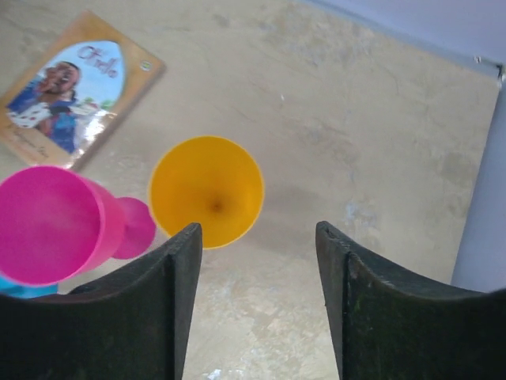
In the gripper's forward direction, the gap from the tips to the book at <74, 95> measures 25.5 cm.
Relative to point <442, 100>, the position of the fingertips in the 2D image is lower.
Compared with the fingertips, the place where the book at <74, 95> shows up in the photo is higher.
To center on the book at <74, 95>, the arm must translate left.
